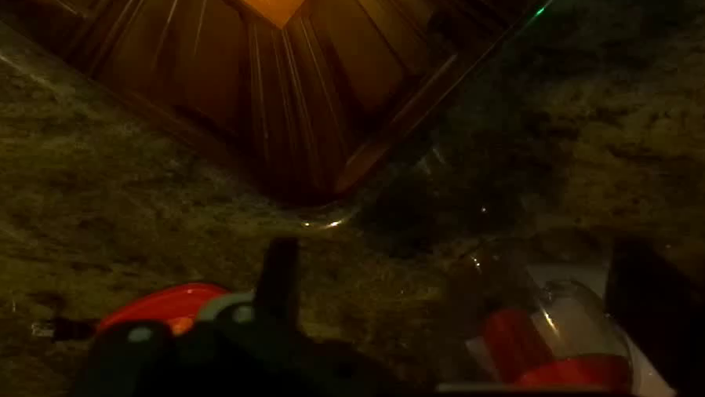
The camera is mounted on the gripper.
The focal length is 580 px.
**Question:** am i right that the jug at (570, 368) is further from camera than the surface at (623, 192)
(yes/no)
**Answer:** No.

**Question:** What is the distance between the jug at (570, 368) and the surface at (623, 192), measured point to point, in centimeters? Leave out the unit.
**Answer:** 23.6

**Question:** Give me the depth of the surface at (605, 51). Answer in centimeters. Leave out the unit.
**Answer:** 51.9

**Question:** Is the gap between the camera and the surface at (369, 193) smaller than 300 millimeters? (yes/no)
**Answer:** No.

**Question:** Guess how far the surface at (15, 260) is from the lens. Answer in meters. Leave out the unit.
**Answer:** 0.530

